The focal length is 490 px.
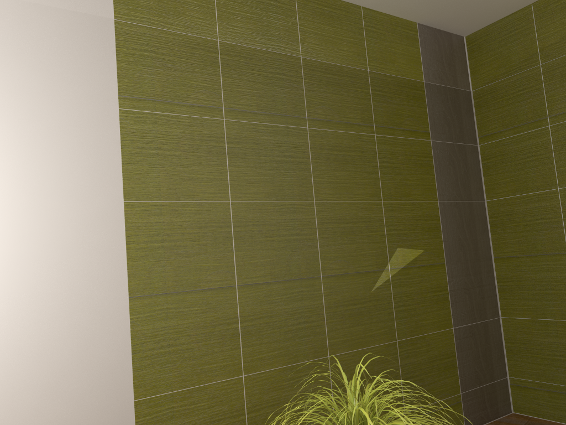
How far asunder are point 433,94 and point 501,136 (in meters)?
0.58

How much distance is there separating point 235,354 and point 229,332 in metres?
0.11

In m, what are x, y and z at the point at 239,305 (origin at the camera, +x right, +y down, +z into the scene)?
(-0.21, 0.45, 2.37)

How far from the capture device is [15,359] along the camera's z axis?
1.83 metres

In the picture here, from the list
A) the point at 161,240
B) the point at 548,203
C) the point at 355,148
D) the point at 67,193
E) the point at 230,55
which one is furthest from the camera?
the point at 548,203

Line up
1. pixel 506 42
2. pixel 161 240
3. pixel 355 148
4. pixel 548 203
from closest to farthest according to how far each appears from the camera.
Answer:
pixel 161 240
pixel 355 148
pixel 548 203
pixel 506 42

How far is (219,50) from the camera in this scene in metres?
2.49

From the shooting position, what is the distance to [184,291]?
7.30 feet

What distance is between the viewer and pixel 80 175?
2043 millimetres

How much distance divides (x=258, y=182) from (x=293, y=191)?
0.22 m

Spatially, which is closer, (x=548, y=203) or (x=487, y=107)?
(x=548, y=203)

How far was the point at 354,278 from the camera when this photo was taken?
2788 mm

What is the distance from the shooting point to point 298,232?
8.59 feet

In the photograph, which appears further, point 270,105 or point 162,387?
point 270,105

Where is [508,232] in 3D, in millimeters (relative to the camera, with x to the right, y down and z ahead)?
(1581, 138, 3441)

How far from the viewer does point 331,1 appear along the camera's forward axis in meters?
2.98

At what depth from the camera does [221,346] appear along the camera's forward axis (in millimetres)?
2290

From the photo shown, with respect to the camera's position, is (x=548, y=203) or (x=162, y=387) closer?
(x=162, y=387)

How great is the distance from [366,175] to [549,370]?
1790mm

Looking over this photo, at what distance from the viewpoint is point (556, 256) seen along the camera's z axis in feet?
10.4

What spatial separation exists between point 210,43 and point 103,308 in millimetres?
1379

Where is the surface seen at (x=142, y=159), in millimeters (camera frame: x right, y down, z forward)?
(-629, -237, 2199)

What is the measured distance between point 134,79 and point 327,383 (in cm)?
180
